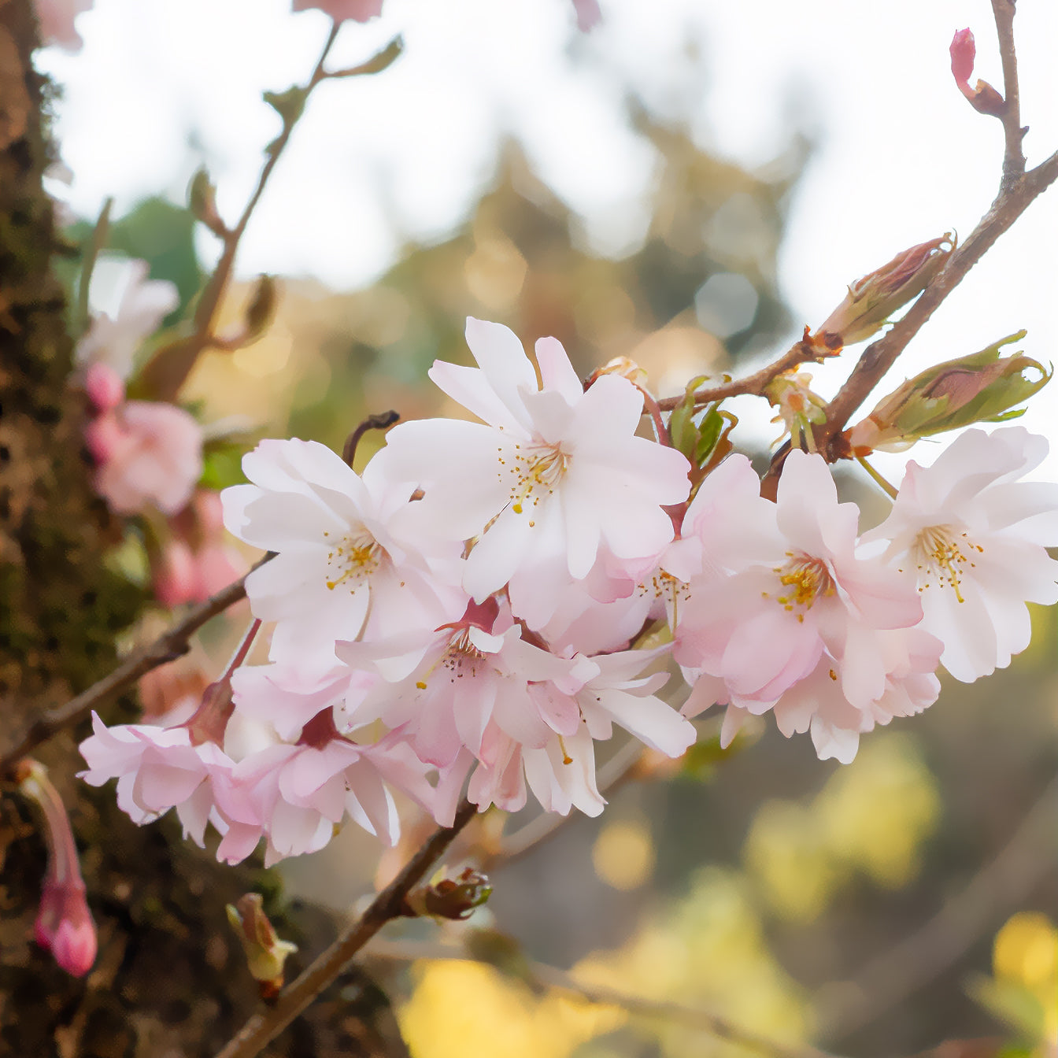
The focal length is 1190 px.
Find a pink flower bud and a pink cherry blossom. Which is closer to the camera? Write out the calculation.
Pink flower bud: at (61, 880), depth: about 19.8 cm
Pink cherry blossom: at (538, 469), depth: about 14.4 cm
Compare the depths: 14.4 < 19.8
Closer: pink cherry blossom
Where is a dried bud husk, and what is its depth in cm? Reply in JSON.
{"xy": [952, 398], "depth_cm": 14.5}
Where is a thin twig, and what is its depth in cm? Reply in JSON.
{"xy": [754, 379], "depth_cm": 15.2}
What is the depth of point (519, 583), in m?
0.136
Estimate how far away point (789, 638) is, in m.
0.142
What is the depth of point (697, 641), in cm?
14.3
